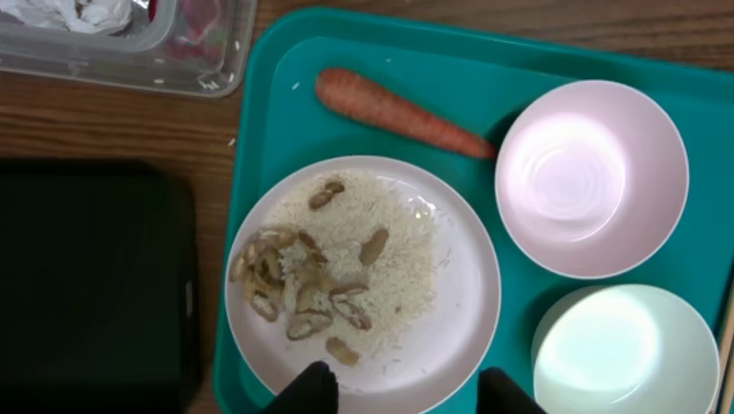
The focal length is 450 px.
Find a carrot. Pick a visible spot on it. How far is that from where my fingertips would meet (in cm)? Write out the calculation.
Where the fingertips would meet: at (403, 385), depth ≈ 9.5 cm
Carrot: at (349, 94), depth ≈ 28.0 cm
Forward = object depth - fingertip depth = 28.0 - 9.5 = 18.5 cm
Right of the fingertips ≈ -3.6 cm
Down from the fingertips ≈ -11.8 cm
Distance = √(forward² + right² + down²) = √(18.5² + (-3.6)² + (-11.8)²) = 22.2 cm
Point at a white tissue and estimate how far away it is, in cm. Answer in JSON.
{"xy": [68, 6], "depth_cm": 25.9}
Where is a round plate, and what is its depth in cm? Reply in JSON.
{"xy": [401, 381], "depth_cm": 32.2}
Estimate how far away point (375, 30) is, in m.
0.294
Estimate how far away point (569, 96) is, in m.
0.274
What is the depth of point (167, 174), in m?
0.311
